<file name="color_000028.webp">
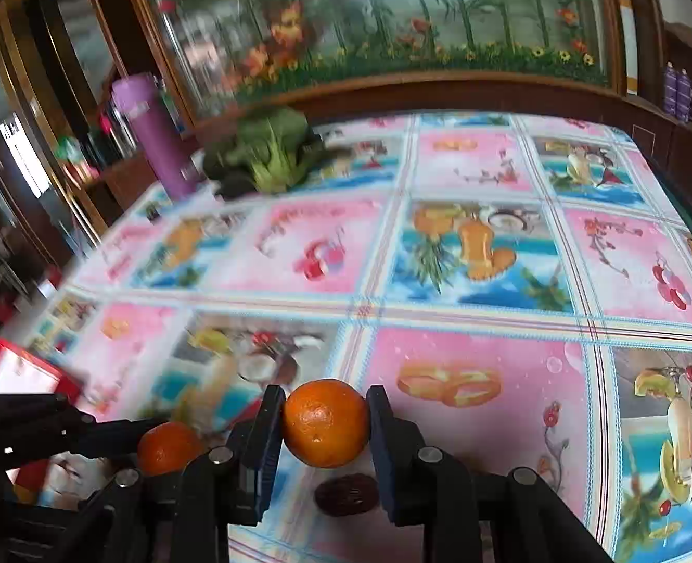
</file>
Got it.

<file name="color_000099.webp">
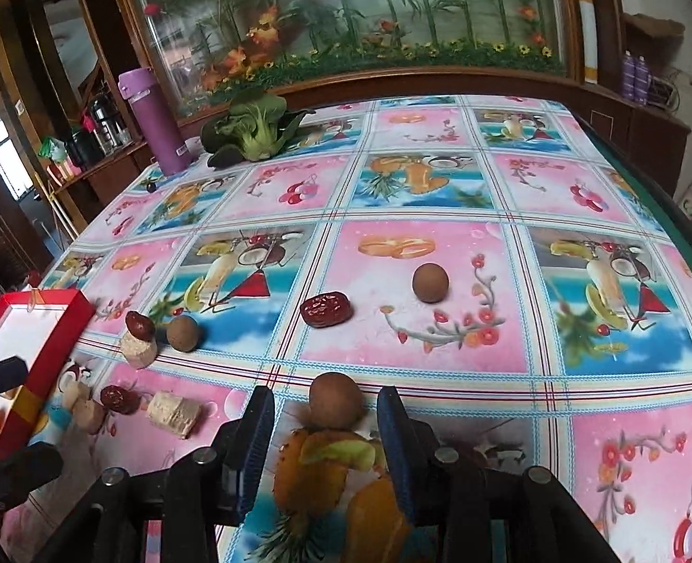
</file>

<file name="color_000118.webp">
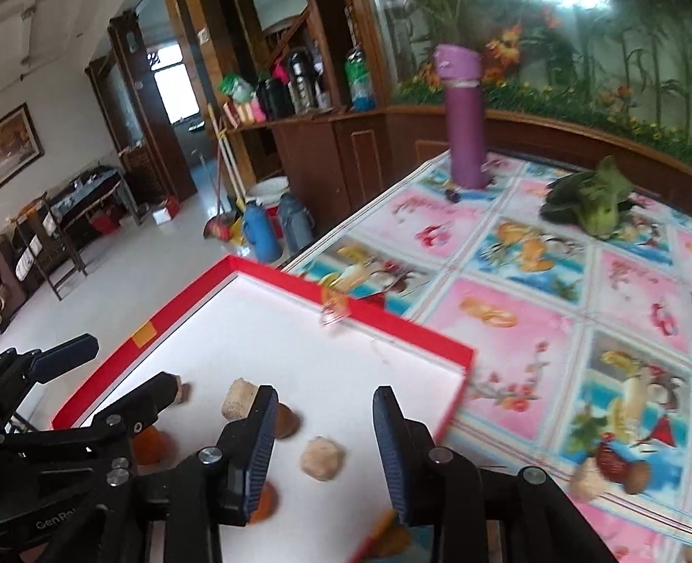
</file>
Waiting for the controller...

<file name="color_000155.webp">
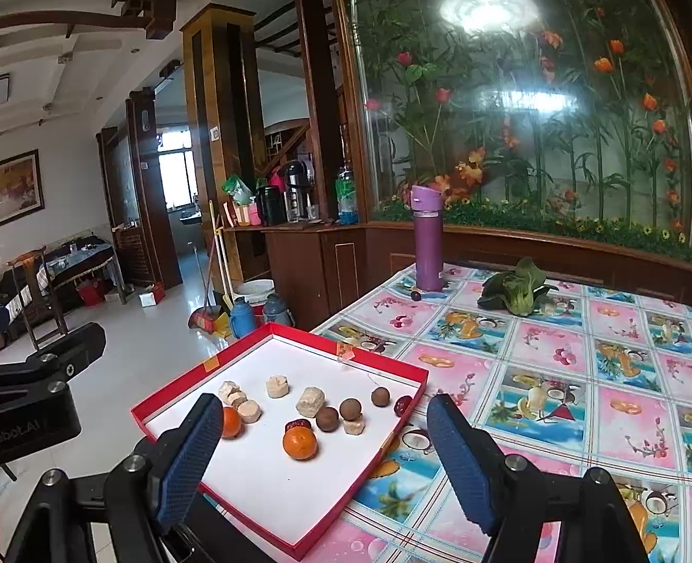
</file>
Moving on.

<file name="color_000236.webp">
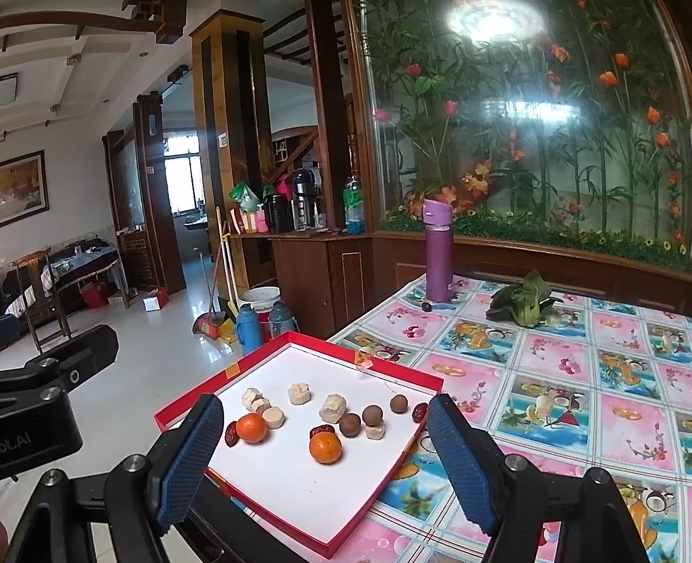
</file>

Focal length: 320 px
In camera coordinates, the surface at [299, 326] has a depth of 1988 mm.
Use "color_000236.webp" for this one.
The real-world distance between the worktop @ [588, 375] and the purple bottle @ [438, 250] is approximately 402 mm.
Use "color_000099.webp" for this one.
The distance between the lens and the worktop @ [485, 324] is 165 mm.
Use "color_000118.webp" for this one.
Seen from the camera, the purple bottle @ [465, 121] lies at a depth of 401 mm.
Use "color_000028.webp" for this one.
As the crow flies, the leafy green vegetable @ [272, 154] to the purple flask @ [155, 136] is 228 mm.
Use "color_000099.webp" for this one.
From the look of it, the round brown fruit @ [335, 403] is 125 mm from the camera.
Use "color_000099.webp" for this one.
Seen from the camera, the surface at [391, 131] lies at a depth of 406 mm.
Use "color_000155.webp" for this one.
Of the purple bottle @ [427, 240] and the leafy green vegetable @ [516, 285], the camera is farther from the purple bottle.
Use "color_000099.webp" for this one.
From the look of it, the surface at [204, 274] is 246 mm from the camera.
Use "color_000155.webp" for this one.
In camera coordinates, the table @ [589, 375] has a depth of 343 mm.
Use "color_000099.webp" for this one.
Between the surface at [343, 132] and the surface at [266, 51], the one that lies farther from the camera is the surface at [266, 51].
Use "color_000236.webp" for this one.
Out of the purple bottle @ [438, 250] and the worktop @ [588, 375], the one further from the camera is the purple bottle.
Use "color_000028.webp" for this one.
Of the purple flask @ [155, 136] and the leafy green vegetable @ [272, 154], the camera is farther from the purple flask.
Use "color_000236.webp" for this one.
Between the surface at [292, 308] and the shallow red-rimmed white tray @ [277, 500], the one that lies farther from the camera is the surface at [292, 308].
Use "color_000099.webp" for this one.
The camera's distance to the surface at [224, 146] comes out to 399 mm.
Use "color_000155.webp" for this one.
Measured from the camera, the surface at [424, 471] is 258 mm away.
